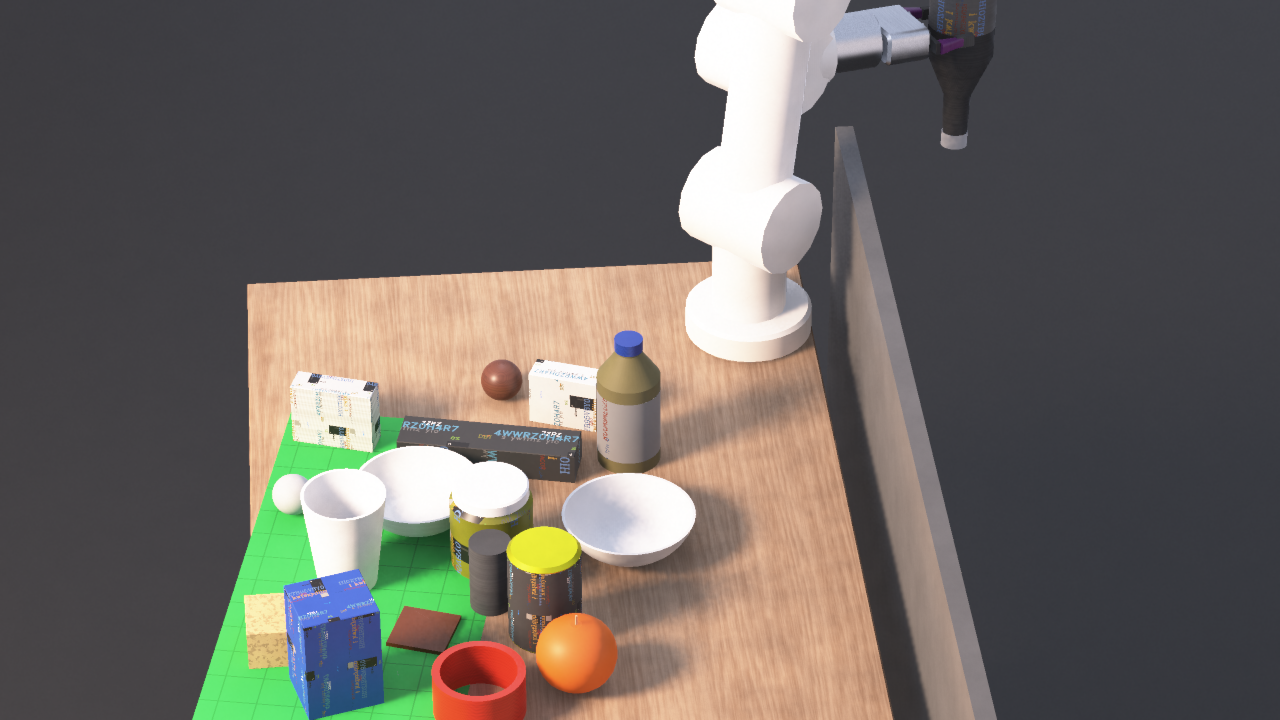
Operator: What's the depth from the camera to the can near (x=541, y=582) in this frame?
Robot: Around 396 cm.
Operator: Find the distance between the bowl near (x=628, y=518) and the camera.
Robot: Around 419 cm.
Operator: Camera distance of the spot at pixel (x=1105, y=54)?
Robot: Around 641 cm.
